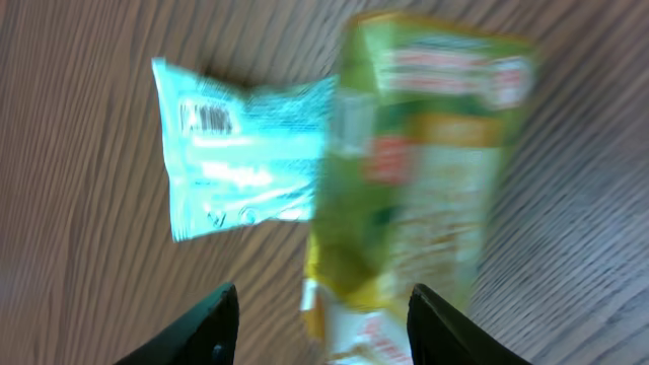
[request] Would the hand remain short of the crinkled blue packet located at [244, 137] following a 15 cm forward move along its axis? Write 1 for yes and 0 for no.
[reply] 0
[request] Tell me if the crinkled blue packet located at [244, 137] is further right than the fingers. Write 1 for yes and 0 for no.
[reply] 0
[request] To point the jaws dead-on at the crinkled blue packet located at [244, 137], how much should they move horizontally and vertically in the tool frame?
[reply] left by 3.6 cm; up by 2.6 cm
